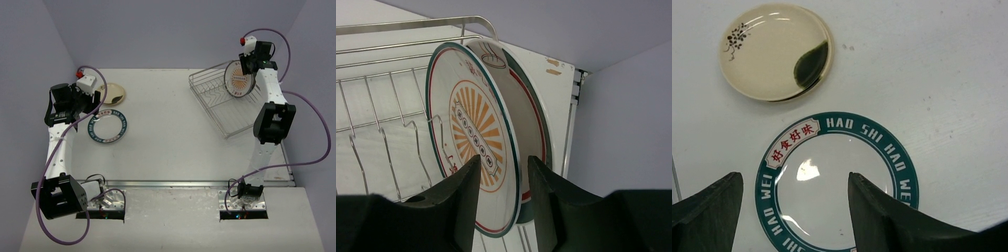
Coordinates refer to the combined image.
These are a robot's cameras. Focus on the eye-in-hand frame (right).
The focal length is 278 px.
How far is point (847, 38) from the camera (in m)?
0.40
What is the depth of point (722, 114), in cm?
40.9
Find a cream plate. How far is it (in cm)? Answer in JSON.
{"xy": [776, 52], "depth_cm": 39.0}
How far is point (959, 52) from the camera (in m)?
0.36
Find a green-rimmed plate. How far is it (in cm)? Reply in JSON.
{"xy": [837, 193], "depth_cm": 36.3}
